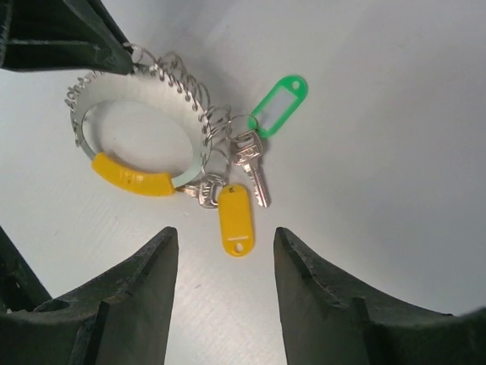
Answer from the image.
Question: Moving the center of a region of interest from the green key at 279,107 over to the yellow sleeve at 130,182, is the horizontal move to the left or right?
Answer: left

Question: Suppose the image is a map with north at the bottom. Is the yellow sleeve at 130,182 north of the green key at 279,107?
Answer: yes

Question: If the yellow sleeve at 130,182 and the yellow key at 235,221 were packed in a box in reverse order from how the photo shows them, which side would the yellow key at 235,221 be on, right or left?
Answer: left

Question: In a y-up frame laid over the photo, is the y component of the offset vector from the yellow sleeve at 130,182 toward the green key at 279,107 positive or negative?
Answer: positive

